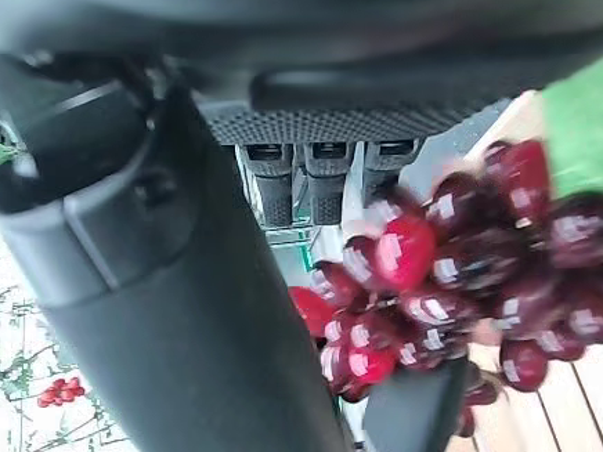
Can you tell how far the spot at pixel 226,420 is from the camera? 5.8 centimeters
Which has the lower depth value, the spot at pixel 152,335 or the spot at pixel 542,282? The spot at pixel 152,335
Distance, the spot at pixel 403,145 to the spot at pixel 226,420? 10.0 centimeters
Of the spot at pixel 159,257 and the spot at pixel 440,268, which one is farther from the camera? The spot at pixel 440,268
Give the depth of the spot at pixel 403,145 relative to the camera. 13.2 centimeters
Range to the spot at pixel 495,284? 13.9 centimeters
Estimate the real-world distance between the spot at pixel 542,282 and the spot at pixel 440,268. 3.1 centimeters
